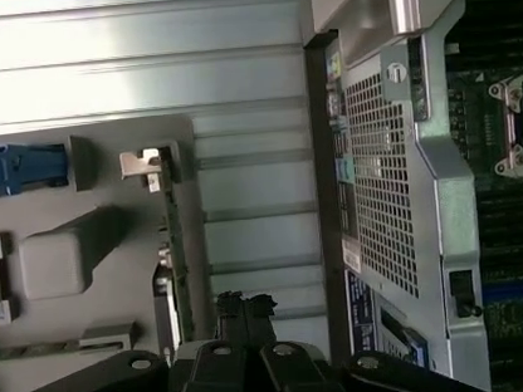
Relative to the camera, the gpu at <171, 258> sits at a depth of 28.4 cm.
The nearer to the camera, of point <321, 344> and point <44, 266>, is point <44, 266>.
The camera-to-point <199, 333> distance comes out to 36.9 cm.
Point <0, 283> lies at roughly 34.9 cm from the camera.
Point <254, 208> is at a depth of 37.2 cm.
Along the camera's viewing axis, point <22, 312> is 35.4 cm out.
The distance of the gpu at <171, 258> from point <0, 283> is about 15.6 cm.
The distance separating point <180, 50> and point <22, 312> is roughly 22.5 cm.
